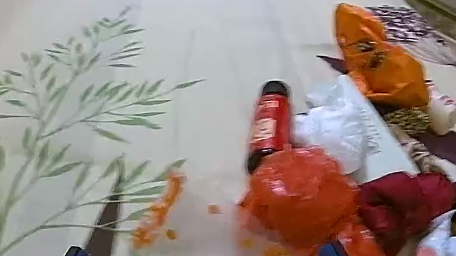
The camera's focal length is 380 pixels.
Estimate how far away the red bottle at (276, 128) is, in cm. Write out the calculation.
Actual size ~ 2.1 cm
Endpoints: (251, 125), (291, 130)
Size in pixels = sqrt((291 - 251)**2 + (130 - 125)**2) = 40 px
Depth = focal length * actual size / size in pixels = 380 * 2.1 / 40 = 19.9 cm
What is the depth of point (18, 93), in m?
0.25
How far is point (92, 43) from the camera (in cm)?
29.8
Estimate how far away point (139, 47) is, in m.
0.29
